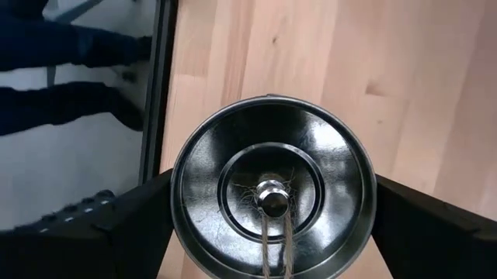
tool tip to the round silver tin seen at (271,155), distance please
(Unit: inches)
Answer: 0.8in away.
